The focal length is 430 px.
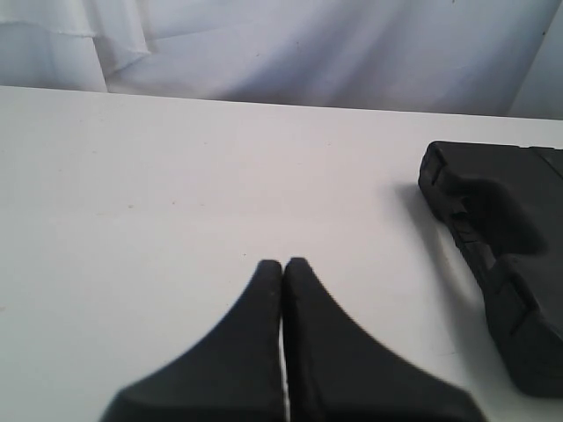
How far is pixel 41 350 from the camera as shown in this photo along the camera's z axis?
0.994 feet

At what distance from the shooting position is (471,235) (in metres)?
0.378

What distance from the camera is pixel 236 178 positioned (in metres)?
0.501

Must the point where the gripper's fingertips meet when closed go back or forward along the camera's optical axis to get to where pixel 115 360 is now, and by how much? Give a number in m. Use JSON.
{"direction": "forward", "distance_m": 0.179}

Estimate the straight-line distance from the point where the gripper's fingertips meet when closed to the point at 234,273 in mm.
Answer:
259

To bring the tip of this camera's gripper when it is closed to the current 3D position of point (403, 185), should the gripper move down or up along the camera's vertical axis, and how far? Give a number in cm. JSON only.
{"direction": "up", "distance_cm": 3.9}

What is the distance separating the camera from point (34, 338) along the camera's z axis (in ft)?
1.020

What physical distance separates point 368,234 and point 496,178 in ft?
0.432

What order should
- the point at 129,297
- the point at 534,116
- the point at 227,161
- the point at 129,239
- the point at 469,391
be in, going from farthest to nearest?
the point at 534,116, the point at 227,161, the point at 129,239, the point at 129,297, the point at 469,391

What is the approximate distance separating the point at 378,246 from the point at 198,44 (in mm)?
571

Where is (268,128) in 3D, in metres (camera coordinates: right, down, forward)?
(-0.016, -0.089, 0.613)

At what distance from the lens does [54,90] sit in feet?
2.260

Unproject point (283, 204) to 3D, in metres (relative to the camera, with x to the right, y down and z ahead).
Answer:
(0.004, 0.014, 0.462)

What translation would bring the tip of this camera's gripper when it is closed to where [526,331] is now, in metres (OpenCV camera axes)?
(0.155, 0.057, 0.159)

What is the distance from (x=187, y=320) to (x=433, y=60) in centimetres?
72.9

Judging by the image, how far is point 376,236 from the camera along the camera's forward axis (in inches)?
16.66

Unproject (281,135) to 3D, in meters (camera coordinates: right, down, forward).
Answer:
(0.003, -0.077, 0.597)

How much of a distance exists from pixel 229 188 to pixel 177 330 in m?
0.192

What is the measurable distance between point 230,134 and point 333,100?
358 mm

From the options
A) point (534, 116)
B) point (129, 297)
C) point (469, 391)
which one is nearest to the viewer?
point (469, 391)

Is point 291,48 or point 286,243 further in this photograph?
point 291,48

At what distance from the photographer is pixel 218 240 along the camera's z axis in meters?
0.407

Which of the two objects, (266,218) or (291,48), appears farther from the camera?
(291,48)

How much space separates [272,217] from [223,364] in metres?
0.375

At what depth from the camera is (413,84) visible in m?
0.877

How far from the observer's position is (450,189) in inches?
16.64

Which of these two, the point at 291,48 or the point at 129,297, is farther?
the point at 291,48
